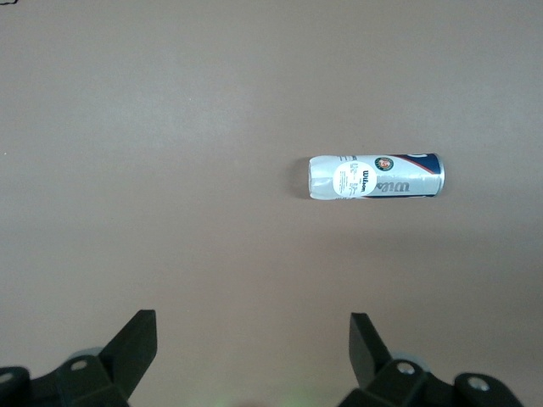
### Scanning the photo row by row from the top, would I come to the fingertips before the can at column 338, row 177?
no

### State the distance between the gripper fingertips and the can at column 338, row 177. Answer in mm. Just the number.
396

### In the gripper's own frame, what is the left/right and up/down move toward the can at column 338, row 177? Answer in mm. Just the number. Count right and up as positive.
(112, 77)

